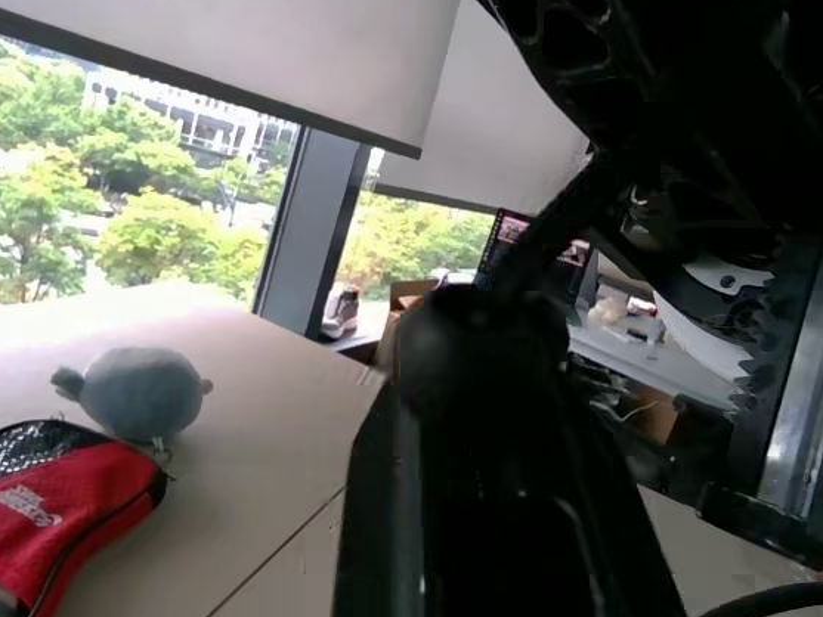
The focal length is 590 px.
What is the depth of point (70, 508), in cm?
30.1
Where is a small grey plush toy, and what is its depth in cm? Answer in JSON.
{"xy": [136, 391], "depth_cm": 38.8}
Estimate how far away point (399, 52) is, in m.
1.004
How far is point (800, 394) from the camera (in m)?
0.086
